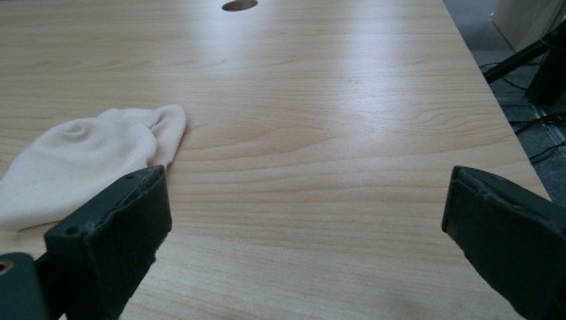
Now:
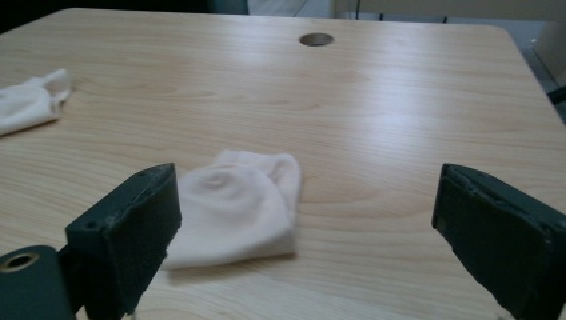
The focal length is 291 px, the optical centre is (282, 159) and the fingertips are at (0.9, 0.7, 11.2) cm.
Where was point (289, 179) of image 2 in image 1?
[171, 128]
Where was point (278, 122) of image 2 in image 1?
[178, 79]
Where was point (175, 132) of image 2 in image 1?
[66, 100]
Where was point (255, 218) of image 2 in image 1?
[118, 166]
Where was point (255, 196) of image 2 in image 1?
[122, 144]
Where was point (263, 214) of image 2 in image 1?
[128, 161]
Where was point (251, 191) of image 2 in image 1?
[117, 139]
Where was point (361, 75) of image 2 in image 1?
[277, 30]
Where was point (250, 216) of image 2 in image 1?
[113, 165]
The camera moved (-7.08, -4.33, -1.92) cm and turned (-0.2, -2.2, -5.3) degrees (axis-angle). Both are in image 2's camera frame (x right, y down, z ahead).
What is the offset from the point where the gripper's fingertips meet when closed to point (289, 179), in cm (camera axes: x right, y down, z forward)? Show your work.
Same point in image 1: (171, 128)
Lens distortion: small
Without the rotation = (171, 128) rotated by (0.2, 2.2, 5.3) degrees = (187, 118)
Disparity in x = 187 - 289 = -102 px
Pixels from centre = 187 - 282 = -95 px
Depth = (focal length * move right - pixels from centre * move ahead) / disparity = (291 * (-7.08) - (-95) * (-1.92)) / (-102) = (-2060.28 - 182.4) / (-102) = -2242.68 / (-102) = 22.0 cm
Right of the camera = (x - centre x) * depth / focal length = (289 - 282) * 22.0 / 291 = 0.5 cm
Down from the camera = (y - centre y) * depth / focal length = (179 - 159) * 22.0 / 291 = 1.5 cm
Offset = (right, down, depth) - fingertips = (0.5, 1.5, 22.0) - (0.9, 0.7, 11.2) = (-0.4, 0.8, 10.8) cm
Between the fingers? no
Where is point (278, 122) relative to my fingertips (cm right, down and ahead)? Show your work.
Same point in image 1: (178, 79)
Lens distortion: small
Without the rotation = (178, 79) rotated by (0.2, 2.2, 5.3) degrees = (198, 70)
Disparity in x = 198 - 278 = -80 px
Pixels from centre = 198 - 282 = -84 px
Depth = (focal length * move right - pixels from centre * move ahead) / disparity = (291 * (-7.08) - (-84) * (-1.92)) / (-80) = (-2060.28 - 161.28) / (-80) = -2221.56 / (-80) = 27.8 cm
Right of the camera = (x - centre x) * depth / focal length = (278 - 282) * 27.8 / 291 = -0.4 cm
Down from the camera = (y - centre y) * depth / focal length = (122 - 159) * 27.8 / 291 = -3.5 cm
Offset = (right, down, depth) - fingertips = (-0.4, -3.5, 27.8) - (0.9, 0.7, 11.2) = (-1.3, -4.2, 16.6) cm
Between the fingers? no
